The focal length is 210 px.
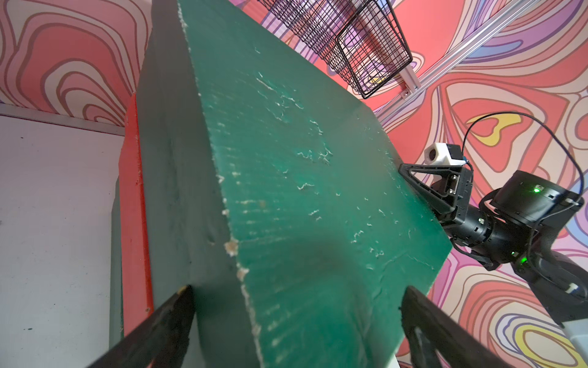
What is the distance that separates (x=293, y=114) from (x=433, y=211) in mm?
287

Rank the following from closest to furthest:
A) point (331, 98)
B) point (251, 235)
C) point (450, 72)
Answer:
point (251, 235)
point (331, 98)
point (450, 72)

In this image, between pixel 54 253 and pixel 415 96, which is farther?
pixel 415 96

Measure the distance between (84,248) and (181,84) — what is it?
1.106 ft

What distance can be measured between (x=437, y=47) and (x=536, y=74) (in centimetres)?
23.4

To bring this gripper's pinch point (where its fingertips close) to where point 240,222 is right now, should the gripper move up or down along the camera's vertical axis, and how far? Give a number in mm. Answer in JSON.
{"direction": "up", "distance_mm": 35}

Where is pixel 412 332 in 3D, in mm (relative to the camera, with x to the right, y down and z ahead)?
(49, 59, 86)

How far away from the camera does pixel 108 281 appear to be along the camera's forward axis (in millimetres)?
299

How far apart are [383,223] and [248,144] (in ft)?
0.43

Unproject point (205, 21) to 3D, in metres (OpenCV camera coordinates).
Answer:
(-0.058, -0.097, 0.133)

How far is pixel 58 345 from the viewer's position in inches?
9.65

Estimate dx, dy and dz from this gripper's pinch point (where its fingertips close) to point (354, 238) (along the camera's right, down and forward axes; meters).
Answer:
(0.037, -0.017, 0.034)

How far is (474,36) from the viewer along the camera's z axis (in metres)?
0.58

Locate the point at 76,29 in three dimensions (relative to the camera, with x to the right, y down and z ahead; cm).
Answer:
(-31.2, -20.2, 29.2)

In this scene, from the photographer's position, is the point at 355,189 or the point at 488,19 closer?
the point at 355,189

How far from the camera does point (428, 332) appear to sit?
0.252ft

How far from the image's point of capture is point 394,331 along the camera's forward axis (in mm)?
112

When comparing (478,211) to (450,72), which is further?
(450,72)

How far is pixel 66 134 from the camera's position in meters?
0.35

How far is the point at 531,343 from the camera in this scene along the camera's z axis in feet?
1.59

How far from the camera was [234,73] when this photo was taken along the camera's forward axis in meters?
0.13

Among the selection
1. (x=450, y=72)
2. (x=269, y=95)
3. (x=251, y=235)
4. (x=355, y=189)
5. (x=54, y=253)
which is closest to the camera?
(x=251, y=235)

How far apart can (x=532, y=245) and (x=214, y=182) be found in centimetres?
41.7

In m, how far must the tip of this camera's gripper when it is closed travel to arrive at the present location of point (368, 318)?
0.04

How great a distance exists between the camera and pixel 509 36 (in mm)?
547

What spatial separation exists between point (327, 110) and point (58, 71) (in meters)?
0.43

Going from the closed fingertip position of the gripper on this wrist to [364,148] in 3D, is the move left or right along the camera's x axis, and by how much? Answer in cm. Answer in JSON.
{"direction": "right", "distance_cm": 8.0}
